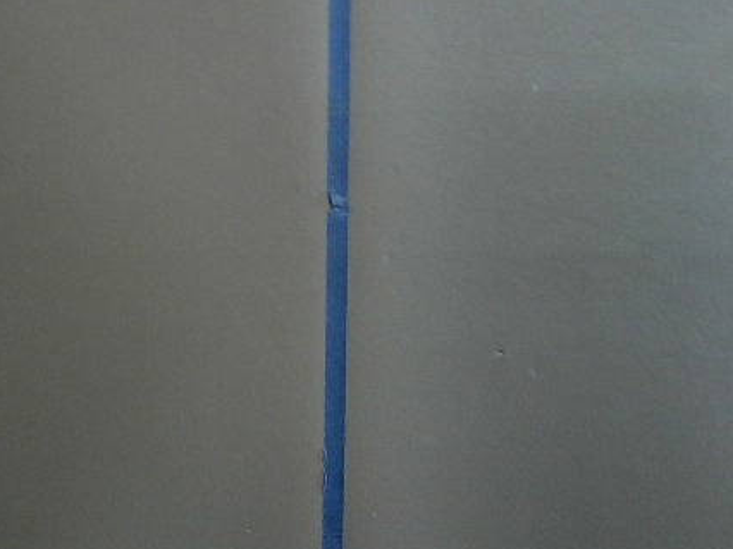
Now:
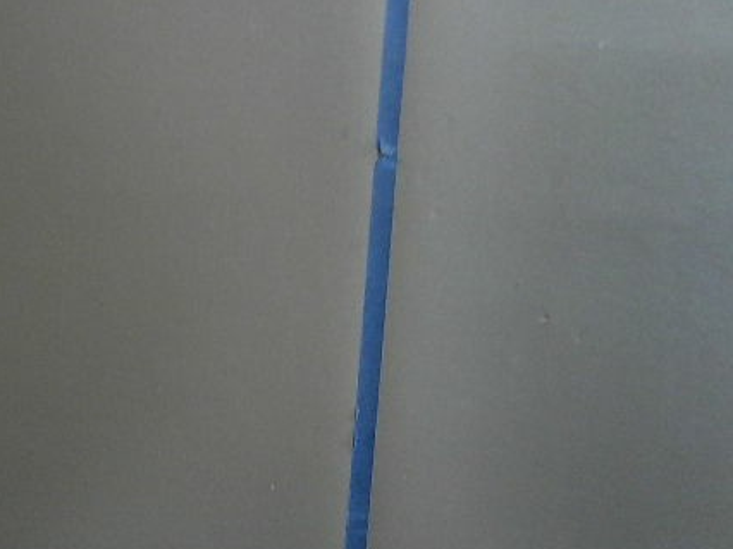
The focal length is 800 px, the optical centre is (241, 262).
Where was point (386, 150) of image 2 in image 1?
[337, 201]
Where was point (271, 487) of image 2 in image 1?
[245, 532]
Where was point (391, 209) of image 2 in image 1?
[345, 256]
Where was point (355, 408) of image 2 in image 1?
[322, 450]
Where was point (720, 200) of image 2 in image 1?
[659, 230]
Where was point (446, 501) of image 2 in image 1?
[416, 535]
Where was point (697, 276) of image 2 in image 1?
[643, 304]
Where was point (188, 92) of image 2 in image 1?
[143, 156]
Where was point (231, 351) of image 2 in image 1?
[199, 402]
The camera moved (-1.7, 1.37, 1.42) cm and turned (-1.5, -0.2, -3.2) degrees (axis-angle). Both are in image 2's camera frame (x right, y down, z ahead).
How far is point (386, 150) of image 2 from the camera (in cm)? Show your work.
In image 1: (337, 201)
Lens distortion: small
With the camera's turn undone = (337, 201) rotated by (1.5, 0.2, 3.2) degrees = (344, 185)
Shift in x = 344 - 386 = -42 px
Pixels from centre = 344 - 241 = 103 px
Depth = (focal length · move right - pixels from centre · move ahead) / shift = (800 · (-1.7) - 103 · 1.42) / (-42) = (-1360 - 146.26) / (-42) = -1506.26 / (-42) = 35.9 cm
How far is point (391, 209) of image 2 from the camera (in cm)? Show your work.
In image 1: (345, 256)
Lens distortion: small
With the camera's turn undone = (345, 256) rotated by (1.5, 0.2, 3.2) degrees = (349, 241)
Shift in x = 349 - 391 = -42 px
Pixels from centre = 349 - 241 = 108 px
Depth = (focal length · move right - pixels from centre · move ahead) / shift = (800 · (-1.7) - 108 · 1.42) / (-42) = (-1360 - 153.36) / (-42) = -1513.36 / (-42) = 36.0 cm
